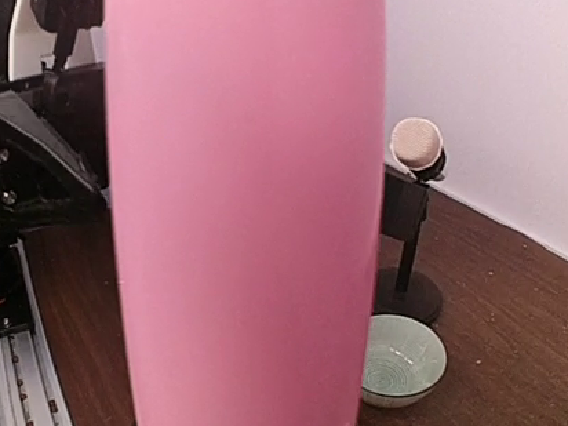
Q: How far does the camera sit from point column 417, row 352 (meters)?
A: I'd estimate 0.464m.
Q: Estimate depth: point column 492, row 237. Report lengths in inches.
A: Approximately 28.1in.
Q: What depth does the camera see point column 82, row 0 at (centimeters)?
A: 18.9cm from the camera.
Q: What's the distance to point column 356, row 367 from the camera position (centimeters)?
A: 6.4cm, roughly.
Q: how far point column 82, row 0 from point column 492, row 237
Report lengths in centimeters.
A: Just about 69.7cm.
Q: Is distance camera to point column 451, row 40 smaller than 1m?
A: Yes.
